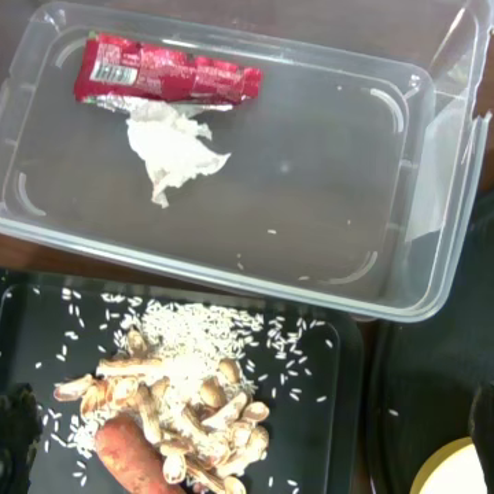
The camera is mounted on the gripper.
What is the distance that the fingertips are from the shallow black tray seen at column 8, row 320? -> The fingertips are 29.9 centimeters from the shallow black tray seen at column 8, row 320.
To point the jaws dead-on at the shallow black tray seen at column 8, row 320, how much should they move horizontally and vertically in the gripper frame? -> To center the shallow black tray seen at column 8, row 320 on the tool axis, the gripper moves 18.5 centimeters to the left and 12.1 centimeters down.
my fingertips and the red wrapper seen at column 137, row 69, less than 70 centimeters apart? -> Yes
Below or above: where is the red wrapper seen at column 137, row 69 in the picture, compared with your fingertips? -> The red wrapper seen at column 137, row 69 appears above the fingertips in the picture.
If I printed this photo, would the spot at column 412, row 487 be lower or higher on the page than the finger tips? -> In the photo, the spot at column 412, row 487 appears lower than the finger tips.
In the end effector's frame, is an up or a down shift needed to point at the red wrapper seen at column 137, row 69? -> To aim directly at the red wrapper seen at column 137, row 69, the end effector must shift, in its own frame, up.
